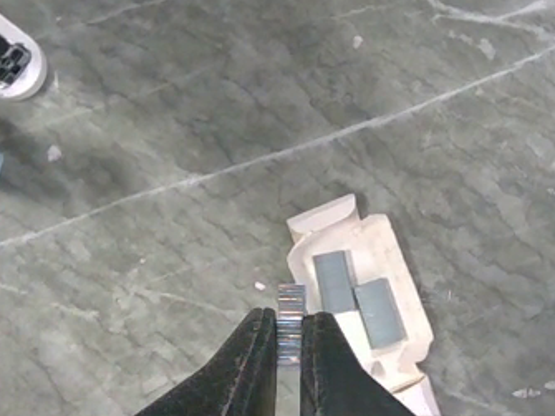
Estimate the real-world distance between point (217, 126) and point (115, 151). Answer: 4.3 centimetres
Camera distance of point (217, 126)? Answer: 29.7 centimetres
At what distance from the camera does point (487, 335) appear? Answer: 29.3 centimetres
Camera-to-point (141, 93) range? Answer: 29.8 centimetres
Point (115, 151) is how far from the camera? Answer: 29.6 centimetres
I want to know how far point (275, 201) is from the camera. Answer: 29.6 centimetres
